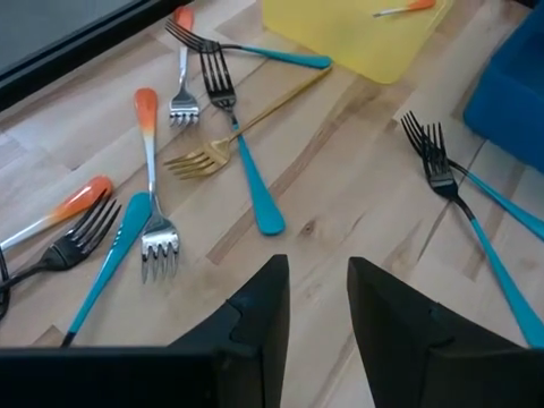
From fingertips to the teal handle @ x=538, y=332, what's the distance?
24.3 centimetres
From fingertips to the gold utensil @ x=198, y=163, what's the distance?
22.6 centimetres
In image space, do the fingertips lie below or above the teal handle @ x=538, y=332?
above
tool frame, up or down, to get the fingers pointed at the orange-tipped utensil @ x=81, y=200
down
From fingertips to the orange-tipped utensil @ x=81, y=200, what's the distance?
24.0 centimetres
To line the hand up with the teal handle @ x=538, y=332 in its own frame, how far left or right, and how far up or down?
17.3 centimetres right and 12.0 centimetres down
